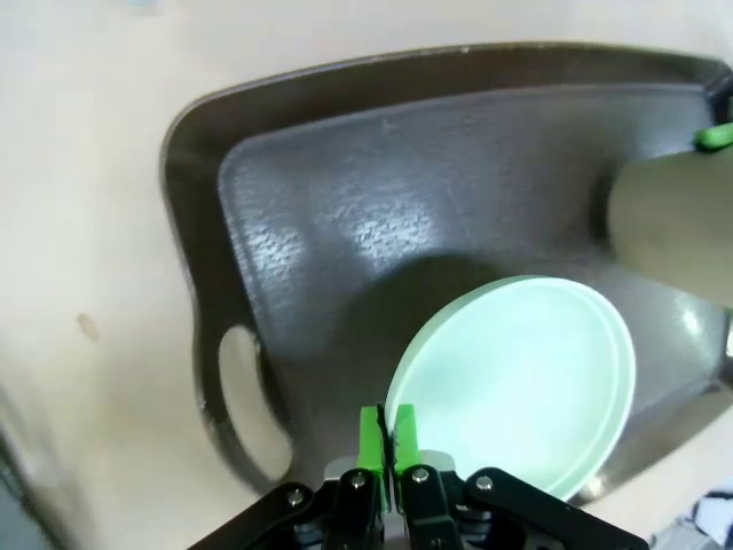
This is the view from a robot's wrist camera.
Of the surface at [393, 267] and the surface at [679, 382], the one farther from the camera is the surface at [679, 382].
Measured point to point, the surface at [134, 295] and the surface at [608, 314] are 21 cm apart.
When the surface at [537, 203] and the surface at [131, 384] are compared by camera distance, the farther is the surface at [537, 203].
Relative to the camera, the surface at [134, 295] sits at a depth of 18 cm.
